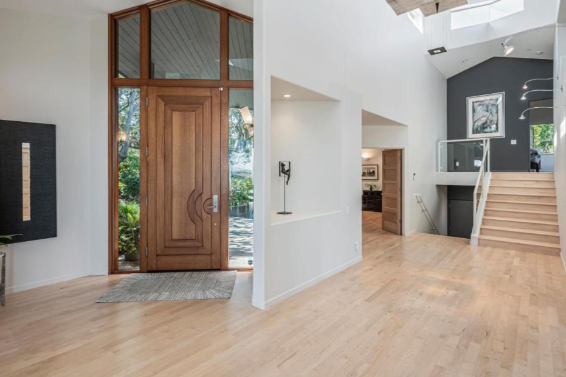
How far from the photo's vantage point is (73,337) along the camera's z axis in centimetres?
297

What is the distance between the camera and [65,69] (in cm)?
432

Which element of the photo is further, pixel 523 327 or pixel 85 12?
pixel 85 12

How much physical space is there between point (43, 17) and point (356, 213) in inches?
209

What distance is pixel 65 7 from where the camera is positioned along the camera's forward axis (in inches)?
161

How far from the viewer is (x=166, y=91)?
15.1ft

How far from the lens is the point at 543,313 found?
3508 millimetres

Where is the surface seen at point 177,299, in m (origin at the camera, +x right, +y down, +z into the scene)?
(-1.23, 1.29, 3.80)

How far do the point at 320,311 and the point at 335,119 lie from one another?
2715 millimetres

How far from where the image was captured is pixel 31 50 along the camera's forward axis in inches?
160

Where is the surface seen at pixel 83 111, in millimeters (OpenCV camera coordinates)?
(-2814, -1089, 4462)

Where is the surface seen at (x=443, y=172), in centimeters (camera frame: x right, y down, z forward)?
(481, -49, 955)

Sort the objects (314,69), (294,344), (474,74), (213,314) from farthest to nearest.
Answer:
1. (474,74)
2. (314,69)
3. (213,314)
4. (294,344)

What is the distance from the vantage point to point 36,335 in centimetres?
301

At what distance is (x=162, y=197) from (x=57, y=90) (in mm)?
1989

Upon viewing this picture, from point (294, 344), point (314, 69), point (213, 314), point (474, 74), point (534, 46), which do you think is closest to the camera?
point (294, 344)

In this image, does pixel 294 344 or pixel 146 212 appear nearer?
pixel 294 344

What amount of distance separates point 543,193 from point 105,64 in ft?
30.3

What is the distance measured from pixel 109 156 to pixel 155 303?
2.21 m

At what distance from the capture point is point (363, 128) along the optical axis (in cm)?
787

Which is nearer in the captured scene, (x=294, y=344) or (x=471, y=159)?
(x=294, y=344)

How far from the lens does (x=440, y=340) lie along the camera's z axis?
292 centimetres

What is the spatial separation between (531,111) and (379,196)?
5.76 meters
